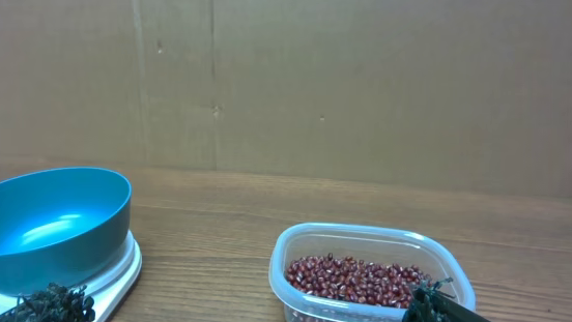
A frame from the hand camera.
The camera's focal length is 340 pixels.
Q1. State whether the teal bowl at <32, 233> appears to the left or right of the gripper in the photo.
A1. left

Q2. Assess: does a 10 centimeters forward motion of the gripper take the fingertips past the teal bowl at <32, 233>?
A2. nope

